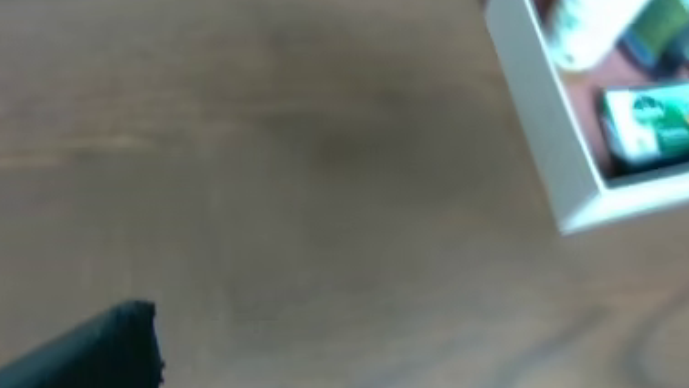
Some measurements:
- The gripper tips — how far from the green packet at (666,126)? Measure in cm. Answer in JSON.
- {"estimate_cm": 37.9}
